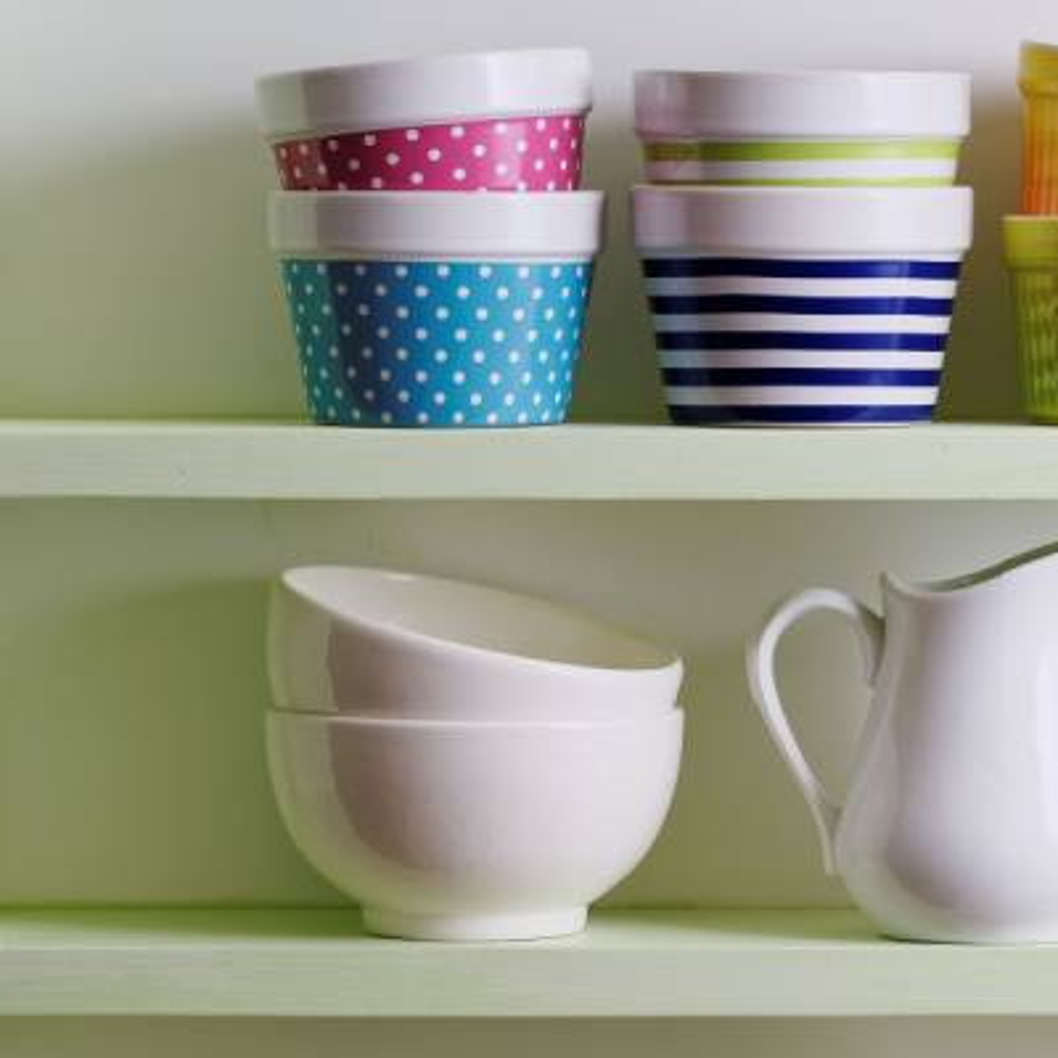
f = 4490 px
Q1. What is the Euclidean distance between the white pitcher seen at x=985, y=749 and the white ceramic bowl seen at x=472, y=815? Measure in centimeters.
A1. Looks like 14 cm.

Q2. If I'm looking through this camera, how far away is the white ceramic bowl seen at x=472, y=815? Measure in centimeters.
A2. The camera is 122 cm from the white ceramic bowl seen at x=472, y=815.

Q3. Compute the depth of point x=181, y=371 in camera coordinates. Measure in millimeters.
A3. 1311 mm, roughly.

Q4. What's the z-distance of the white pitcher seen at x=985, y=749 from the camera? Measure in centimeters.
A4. Estimated at 123 cm.

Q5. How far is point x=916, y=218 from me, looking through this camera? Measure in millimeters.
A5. Looks like 1214 mm.

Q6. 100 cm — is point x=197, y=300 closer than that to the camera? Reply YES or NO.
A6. NO

